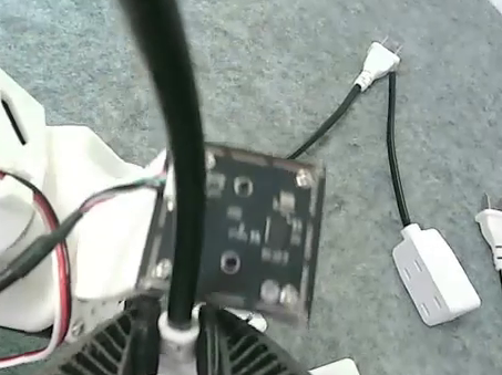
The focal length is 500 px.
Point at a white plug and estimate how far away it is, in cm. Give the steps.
Pixel: (434, 278)
Opposite edges: (407, 226), (455, 318)
Apparent size = sqrt((455 - 407)^2 + (318 - 226)^2) = 104 px
Real size ≈ 5.6 cm
Depth = focal length * real size / apparent size = 500 * 5.6 / 104 = 26.9 cm
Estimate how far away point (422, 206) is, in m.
0.32
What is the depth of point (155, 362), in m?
0.12
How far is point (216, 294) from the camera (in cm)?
12.9
